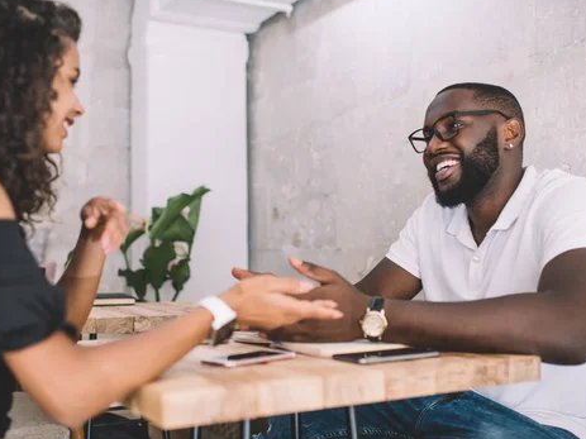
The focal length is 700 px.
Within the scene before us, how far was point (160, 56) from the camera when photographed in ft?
14.9

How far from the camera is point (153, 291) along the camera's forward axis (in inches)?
181

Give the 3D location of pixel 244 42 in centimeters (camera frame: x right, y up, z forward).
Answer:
(-32, 119, 471)

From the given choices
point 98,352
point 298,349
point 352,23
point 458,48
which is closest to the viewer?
point 98,352

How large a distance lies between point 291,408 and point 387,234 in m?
2.35

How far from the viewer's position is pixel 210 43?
4646mm

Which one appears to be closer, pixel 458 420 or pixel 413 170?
pixel 458 420

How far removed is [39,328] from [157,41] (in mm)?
3821

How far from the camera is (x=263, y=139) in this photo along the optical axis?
455 centimetres

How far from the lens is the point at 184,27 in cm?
457

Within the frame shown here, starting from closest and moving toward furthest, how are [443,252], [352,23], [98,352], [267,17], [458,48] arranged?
[98,352], [443,252], [458,48], [352,23], [267,17]

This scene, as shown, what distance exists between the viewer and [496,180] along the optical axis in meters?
1.99

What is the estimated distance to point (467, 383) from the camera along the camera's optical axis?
3.86 ft

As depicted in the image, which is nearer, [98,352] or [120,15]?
[98,352]

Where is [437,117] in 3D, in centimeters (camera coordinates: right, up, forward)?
(42, 30, 205)

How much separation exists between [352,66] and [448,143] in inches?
66.1

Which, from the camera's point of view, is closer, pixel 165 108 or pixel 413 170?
pixel 413 170

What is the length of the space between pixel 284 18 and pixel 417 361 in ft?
11.3

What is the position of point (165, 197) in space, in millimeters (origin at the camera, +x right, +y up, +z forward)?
(-829, 140, 4550)

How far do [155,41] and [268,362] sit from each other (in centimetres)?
371

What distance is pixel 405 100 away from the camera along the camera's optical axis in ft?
10.5

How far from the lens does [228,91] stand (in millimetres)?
4675

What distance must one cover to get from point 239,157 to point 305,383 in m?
3.75
